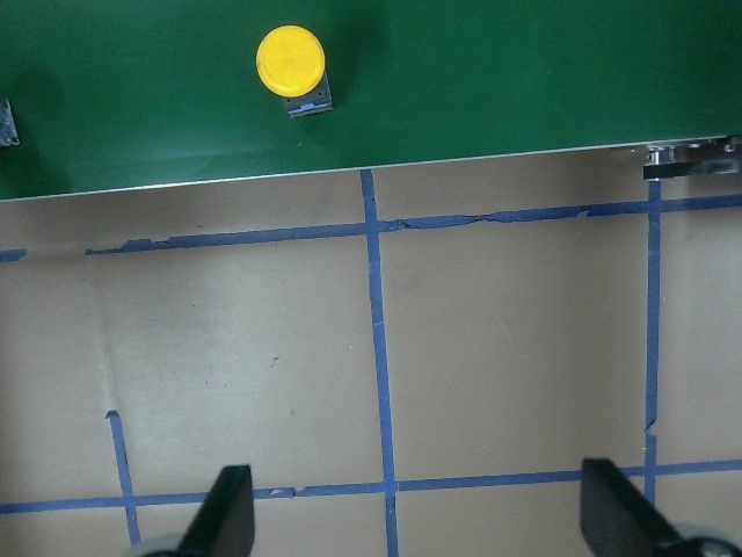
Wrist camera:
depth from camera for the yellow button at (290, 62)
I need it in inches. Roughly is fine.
13 in
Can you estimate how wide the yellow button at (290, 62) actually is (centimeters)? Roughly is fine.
4 cm
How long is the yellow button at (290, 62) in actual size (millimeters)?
58 mm
